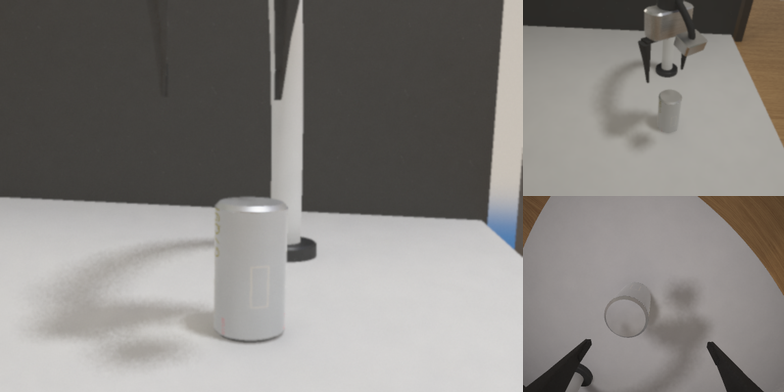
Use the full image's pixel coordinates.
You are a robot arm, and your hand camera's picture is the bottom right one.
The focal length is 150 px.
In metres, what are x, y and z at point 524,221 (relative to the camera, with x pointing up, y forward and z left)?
(0.784, 1.094, 1.378)

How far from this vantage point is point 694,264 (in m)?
0.313

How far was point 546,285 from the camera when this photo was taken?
0.327 m

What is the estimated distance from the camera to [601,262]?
31.3 cm

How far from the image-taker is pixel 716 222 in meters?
0.290

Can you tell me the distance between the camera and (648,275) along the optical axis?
0.320 metres

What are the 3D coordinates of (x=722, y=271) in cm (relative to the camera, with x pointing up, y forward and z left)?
(5.0, 31.5, -15.4)

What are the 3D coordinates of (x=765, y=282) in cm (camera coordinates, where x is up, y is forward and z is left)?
(3.2, 31.8, -28.7)

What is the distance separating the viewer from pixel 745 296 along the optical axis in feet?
1.077

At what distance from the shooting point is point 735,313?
0.339m

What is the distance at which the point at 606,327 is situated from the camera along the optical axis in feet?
1.151

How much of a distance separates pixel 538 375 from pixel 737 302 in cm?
70.9

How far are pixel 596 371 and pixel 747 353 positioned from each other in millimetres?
447

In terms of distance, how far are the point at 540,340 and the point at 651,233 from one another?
0.442 meters

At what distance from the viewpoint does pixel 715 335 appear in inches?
13.93

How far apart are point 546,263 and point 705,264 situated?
0.378 meters
